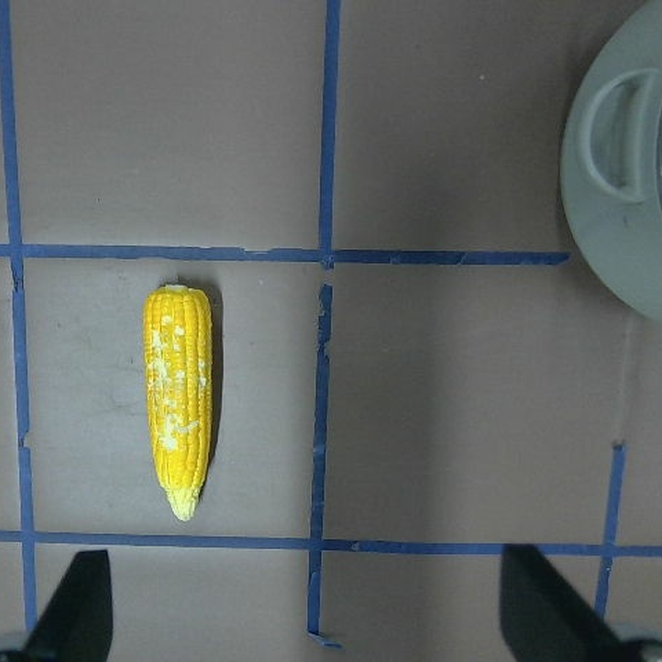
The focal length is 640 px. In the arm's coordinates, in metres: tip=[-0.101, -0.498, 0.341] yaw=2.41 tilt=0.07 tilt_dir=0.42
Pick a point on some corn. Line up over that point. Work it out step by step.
Corn: pixel (178, 341)
Spot straight below the gripper: (278, 333)
Offset right in the image: about -0.073 m
Offset up in the image: about 0.000 m
Image right, in the arm's axes = (cos(yaw), sin(yaw)) = (cos(2.41), sin(2.41)) = (-0.744, 0.668)
Image up, in the arm's axes = (-sin(yaw), cos(yaw)) = (-0.668, -0.744)
Move = offset right * image right + offset up * image up = -0.073 * (-0.744, 0.668) + 0.000 * (-0.668, -0.744) = (0.054, -0.049) m
Goal = tip + move = (-0.101, -0.498) + (0.054, -0.049) = (-0.047, -0.547) m
Distance to move = sqrt(0.054^2 + (-0.049)^2) = 0.073 m
Lined up already (within 0.02 m)? 0.073 >= 0.02, so no
